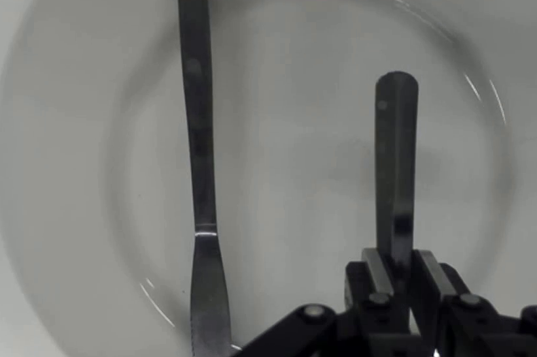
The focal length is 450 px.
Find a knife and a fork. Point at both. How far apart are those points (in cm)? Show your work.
Knife: pixel (201, 147), depth ≈ 18.7 cm
Fork: pixel (396, 155), depth ≈ 16.0 cm
Gap across the image ≈ 7.7 cm
Depth gap = 18.7 − 16.0 = 2.7 cm
Distance = √(gap across the image² + depth gap²) = √(7.7² + 2.7²) = 8.2 cm
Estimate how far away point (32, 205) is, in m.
0.186
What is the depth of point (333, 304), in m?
0.215
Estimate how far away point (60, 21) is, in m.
0.183
